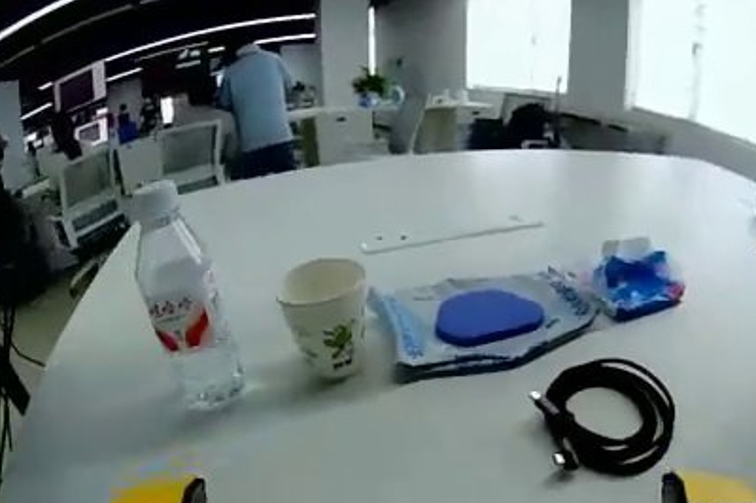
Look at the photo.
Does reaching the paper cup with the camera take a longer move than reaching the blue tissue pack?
No.
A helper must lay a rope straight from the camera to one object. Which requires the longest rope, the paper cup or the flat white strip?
The flat white strip.
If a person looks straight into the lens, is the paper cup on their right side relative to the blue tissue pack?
Yes.
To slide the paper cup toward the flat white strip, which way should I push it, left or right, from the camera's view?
Right.
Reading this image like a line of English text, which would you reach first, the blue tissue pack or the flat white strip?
The flat white strip.
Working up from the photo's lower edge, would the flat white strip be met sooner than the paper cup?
No.
